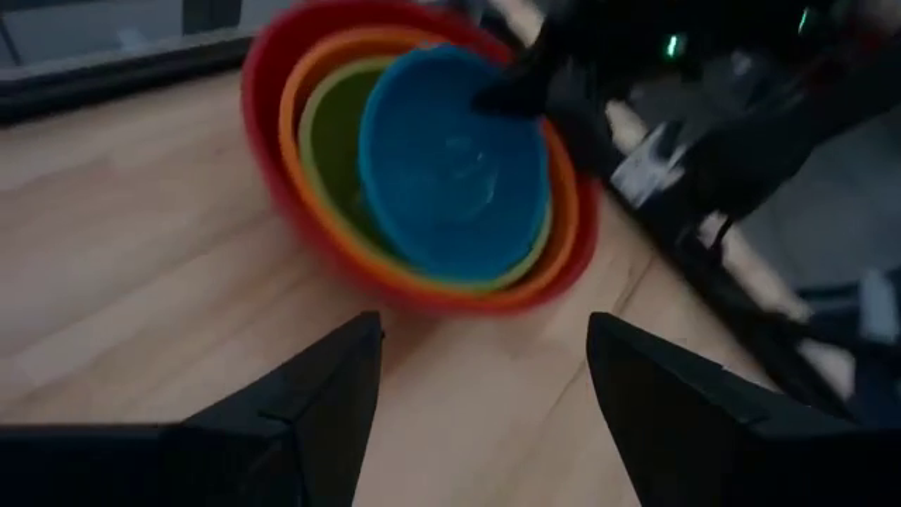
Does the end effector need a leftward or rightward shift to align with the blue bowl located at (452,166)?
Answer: left
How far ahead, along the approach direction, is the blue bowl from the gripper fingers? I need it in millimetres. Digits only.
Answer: 243
